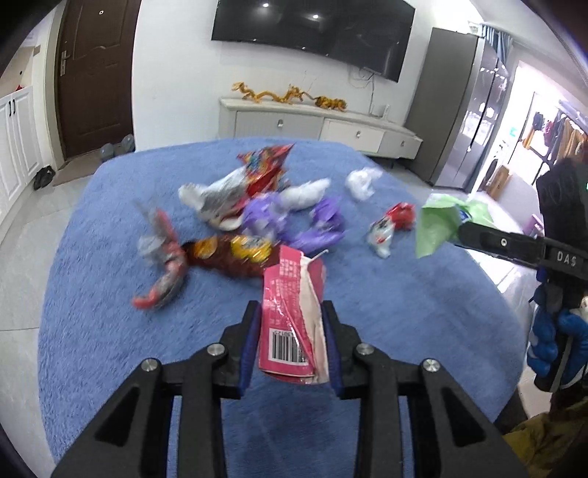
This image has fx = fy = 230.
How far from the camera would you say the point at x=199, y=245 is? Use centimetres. 18.9 cm
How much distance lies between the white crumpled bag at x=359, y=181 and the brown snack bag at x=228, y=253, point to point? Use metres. 0.240 m
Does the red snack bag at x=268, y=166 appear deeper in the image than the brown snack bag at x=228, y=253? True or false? true
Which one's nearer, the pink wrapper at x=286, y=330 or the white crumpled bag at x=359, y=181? the pink wrapper
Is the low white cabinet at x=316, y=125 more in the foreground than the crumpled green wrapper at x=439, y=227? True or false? false
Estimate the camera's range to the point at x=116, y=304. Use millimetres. 151 mm
